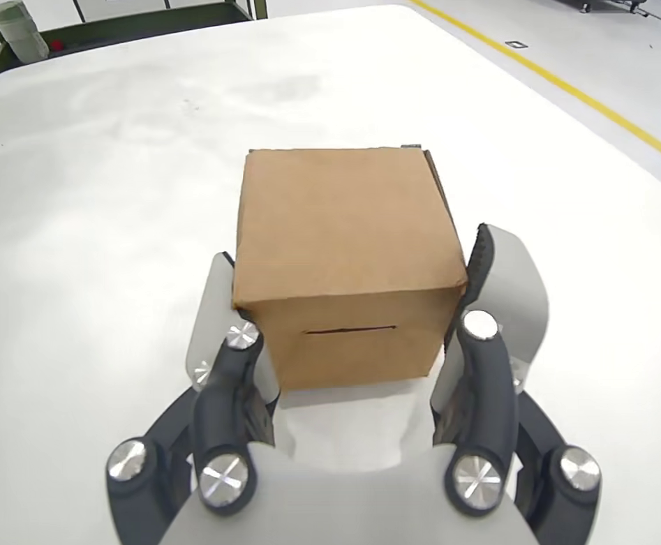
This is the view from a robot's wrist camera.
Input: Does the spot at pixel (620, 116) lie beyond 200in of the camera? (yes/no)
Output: No.
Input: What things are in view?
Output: A cardboard box, a robot gripper, a white table, a dark green cart or tray, and a yellow floor line.
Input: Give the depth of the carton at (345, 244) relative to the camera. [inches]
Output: 4.5in.
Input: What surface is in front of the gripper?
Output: A white tabletop
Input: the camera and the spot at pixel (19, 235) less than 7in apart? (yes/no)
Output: No.
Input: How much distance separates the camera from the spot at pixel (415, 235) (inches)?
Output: 4.5in.
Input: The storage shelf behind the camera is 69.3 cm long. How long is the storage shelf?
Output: 69.3 cm
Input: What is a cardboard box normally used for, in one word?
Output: Packaging
